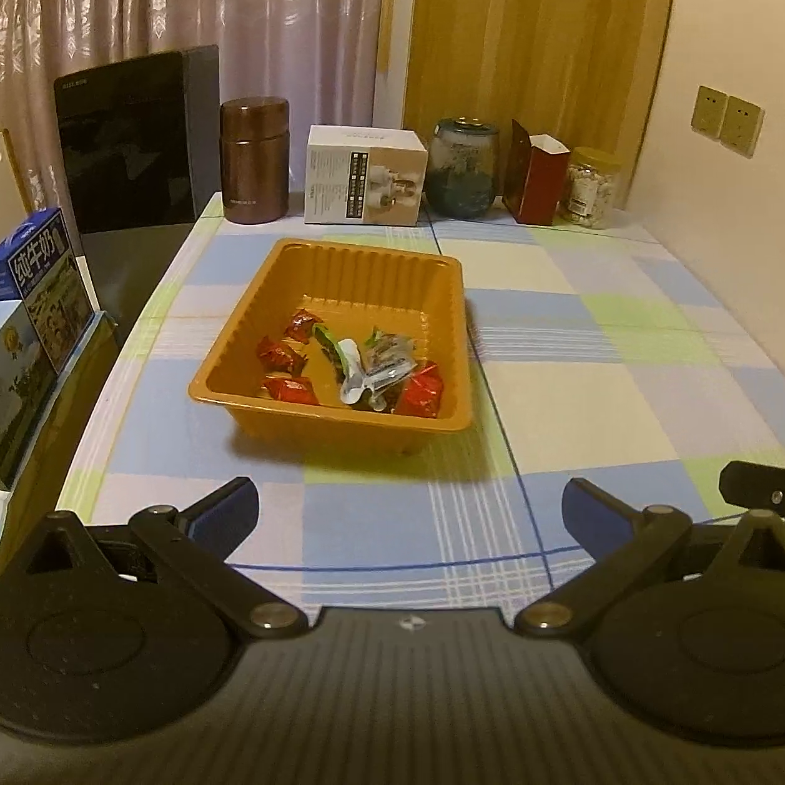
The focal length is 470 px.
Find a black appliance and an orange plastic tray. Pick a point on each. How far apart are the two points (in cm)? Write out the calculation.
Black appliance: pixel (140, 120), depth ≈ 72.0 cm
Orange plastic tray: pixel (359, 290), depth ≈ 54.0 cm
Gap in the image plane ≈ 62.4 cm
Depth gap = 72.0 - 54.0 = 18.0 cm
Total distance = sqrt(gap in the image plane^2 + depth gap^2) = sqrt(62.4^2 + 18.0^2) = 64.9 cm
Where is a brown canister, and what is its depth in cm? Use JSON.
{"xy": [251, 123], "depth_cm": 59.9}
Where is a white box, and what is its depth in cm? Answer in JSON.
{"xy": [362, 174], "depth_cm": 66.3}
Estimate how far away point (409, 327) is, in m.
0.525
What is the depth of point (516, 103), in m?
0.754
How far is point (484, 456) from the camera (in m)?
0.392
